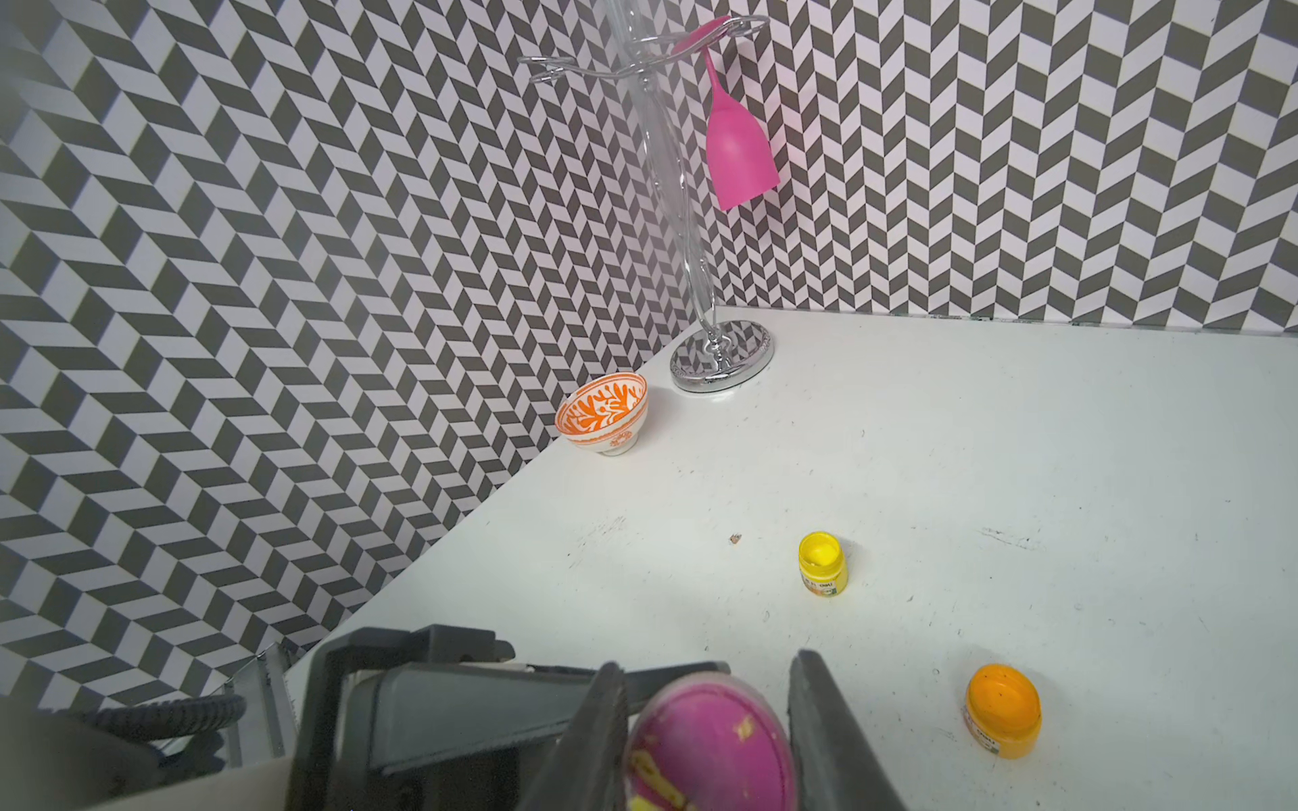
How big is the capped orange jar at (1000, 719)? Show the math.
Actual size ≈ 4.2 cm
Opposite edges: (989, 750), (1018, 670)
Apparent size = √((1018 - 989)² + (750 - 670)²) = 85 px
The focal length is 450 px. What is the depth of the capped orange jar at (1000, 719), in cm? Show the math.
Depth = focal length · actual size / apparent size = 450 · 4.2 / 85 = 22.2 cm
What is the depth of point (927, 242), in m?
0.532
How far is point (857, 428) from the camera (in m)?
0.463
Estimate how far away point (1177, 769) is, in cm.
21.7
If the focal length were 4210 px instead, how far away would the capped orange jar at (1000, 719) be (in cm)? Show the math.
Depth = focal length · actual size / apparent size = 4210 · 4.2 / 85 = 208.0 cm
